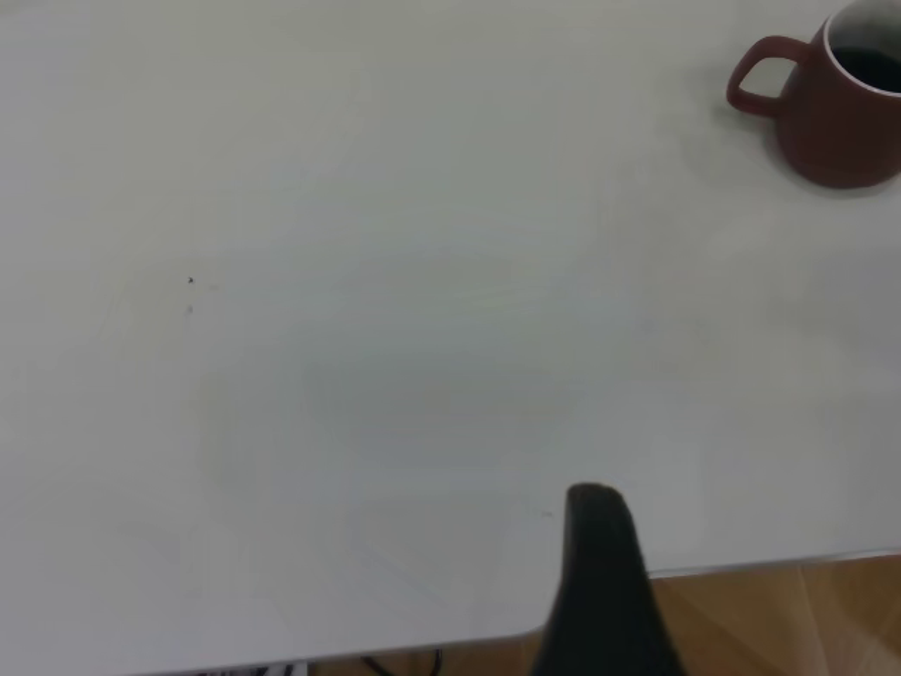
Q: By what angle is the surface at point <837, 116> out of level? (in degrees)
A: About 90°
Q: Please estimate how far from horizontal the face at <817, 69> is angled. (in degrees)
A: About 84°
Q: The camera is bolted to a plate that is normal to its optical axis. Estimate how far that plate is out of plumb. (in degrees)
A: About 63°
